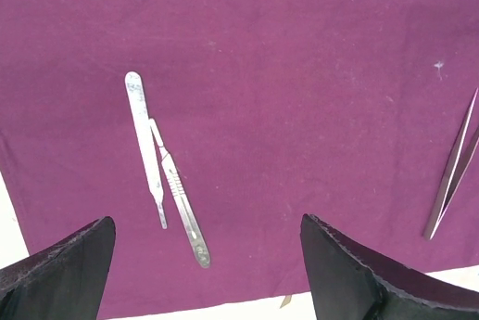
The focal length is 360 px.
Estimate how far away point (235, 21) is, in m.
0.245
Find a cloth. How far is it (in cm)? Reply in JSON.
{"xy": [311, 66], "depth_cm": 26.1}
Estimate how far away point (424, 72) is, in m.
0.270
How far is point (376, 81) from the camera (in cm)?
26.9
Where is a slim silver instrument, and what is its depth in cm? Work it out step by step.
Pixel: (134, 87)
Endpoints: (131, 71), (162, 227)
Apparent size = √((162 - 131)² + (227 - 71)²) = 159 px
Physical size ≈ 12.3 cm
Distance from the camera = focal length · physical size / apparent size = 360 · 12.3 / 159 = 27.8 cm
